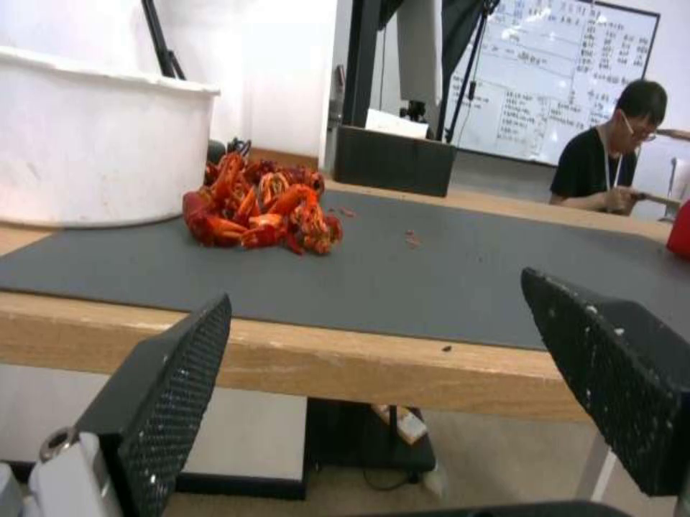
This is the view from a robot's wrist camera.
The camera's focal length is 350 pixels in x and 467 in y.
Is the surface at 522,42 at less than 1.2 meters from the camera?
nope
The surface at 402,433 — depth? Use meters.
1.177 meters
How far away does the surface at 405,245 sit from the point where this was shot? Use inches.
13.9 inches
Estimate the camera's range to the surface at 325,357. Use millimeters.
181 millimeters
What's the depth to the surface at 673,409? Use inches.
2.6 inches
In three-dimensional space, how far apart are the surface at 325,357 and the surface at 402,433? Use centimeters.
109.2 centimeters
